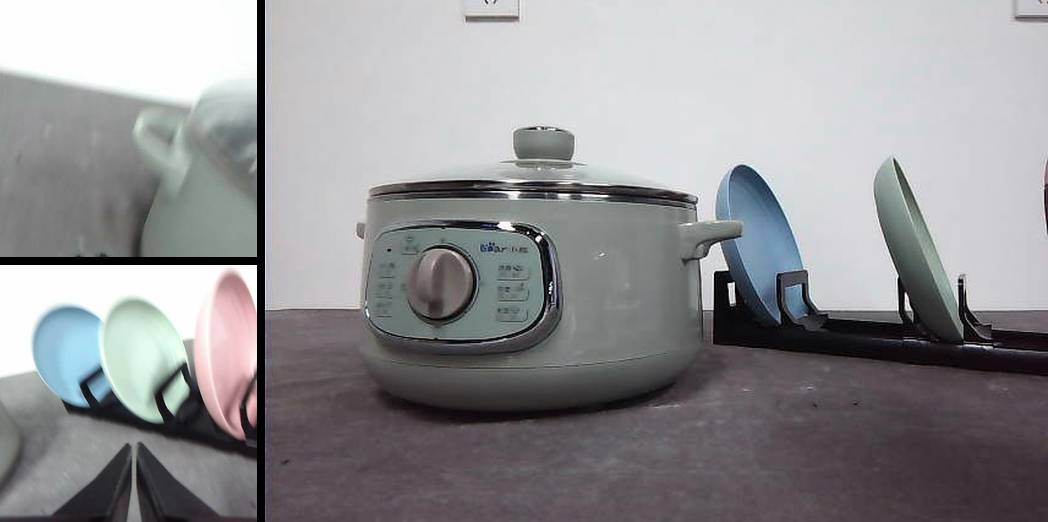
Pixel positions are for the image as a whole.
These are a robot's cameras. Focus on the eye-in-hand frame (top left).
What's the camera's distance to the surface at (112, 225)? Tell me briefly.
Answer: 40.6 centimetres.
which is nearer, the steamer located at (226, 250) or the surface at (117, 121)
Tell me briefly.
Answer: The nearer one is the steamer located at (226, 250).
Looking at this photo, what's the depth of the surface at (72, 25)? Tell me briefly.
Answer: Roughly 70.6 centimetres from the viewpoint.
If I'm looking through this camera, how far away is the surface at (84, 116)? Tell me briefly.
Answer: Close to 63.9 centimetres.
Which is closer: the surface at (46, 137), the surface at (159, 95)? Tell me briefly.
Answer: The nearer one is the surface at (46, 137).
Can you tell how far the surface at (252, 215) is from the camera? Tell me briefly.
Answer: Looks like 23.7 centimetres.
The surface at (252, 215) to the surface at (112, 225), how far? Tell me briefly.
Answer: The distance is about 19.4 centimetres.
